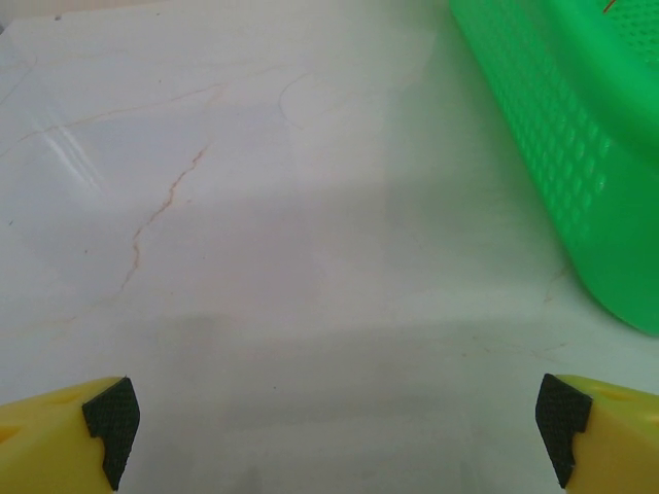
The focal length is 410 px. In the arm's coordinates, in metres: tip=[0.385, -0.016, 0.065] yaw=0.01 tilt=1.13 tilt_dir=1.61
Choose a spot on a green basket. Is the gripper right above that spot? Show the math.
Green basket: pixel (570, 69)
Spot straight below the gripper: (347, 449)
Error right in the image: about 0.060 m
Error up in the image: about 0.061 m
Image right, in the arm's axes = (cos(yaw), sin(yaw)) = (cos(0.01), sin(0.01)) = (1.000, 0.010)
Image up, in the arm's axes = (-sin(yaw), cos(yaw)) = (-0.010, 1.000)
Move = error right * image right + error up * image up = 0.060 * (1.000, 0.010) + 0.061 * (-0.010, 1.000) = (0.059, 0.062) m
Goal = tip + move = (0.385, -0.016) + (0.059, 0.062) = (0.444, 0.046) m
Distance to move = sqrt(0.059^2 + 0.062^2) = 0.086 m
Lined up (within 0.02 m)? 0.086 >= 0.02, so no
